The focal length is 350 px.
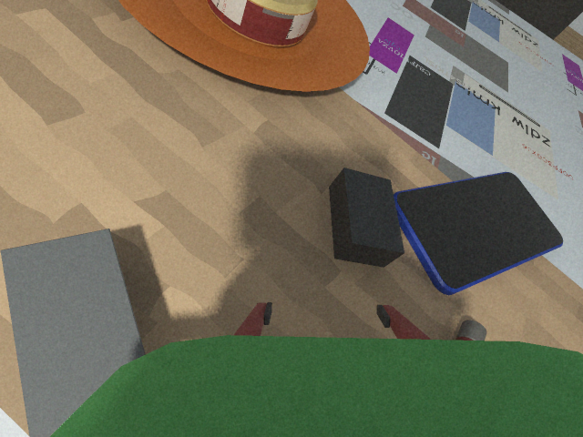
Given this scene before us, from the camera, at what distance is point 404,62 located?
366mm

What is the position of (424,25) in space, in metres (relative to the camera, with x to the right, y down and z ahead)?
(0.165, -0.239, 0.436)

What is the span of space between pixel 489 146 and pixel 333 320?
264mm

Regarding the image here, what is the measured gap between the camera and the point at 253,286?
0.18m

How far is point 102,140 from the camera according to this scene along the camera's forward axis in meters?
0.19

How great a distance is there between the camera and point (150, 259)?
0.17 meters

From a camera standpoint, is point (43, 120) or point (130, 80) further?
point (130, 80)

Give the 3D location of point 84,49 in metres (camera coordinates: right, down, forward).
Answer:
(-0.126, -0.103, 0.214)

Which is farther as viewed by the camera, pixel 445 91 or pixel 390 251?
pixel 445 91

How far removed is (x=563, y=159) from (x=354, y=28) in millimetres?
272

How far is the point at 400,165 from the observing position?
0.27 meters

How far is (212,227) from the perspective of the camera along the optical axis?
185mm

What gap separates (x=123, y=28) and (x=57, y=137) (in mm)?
103

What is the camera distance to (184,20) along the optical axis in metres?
0.25

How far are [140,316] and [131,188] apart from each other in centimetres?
6.7

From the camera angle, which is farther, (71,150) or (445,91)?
(445,91)

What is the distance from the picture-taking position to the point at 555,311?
0.829 ft

